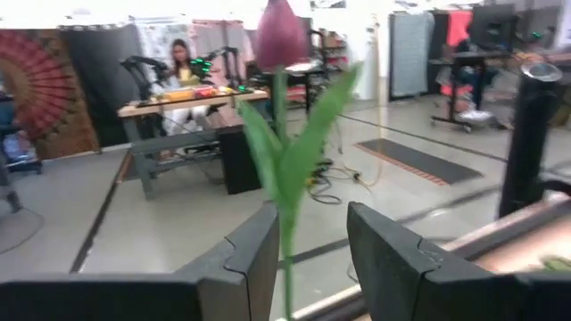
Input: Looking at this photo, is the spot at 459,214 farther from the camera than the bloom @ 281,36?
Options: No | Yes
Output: Yes
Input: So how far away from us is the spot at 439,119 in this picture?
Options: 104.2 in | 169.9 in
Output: 169.9 in
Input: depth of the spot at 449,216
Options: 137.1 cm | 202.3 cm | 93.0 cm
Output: 202.3 cm
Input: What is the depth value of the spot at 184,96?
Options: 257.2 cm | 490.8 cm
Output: 257.2 cm
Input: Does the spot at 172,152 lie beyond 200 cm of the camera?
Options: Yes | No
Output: Yes
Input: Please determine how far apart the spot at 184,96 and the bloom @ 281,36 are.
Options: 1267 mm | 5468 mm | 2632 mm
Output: 2632 mm
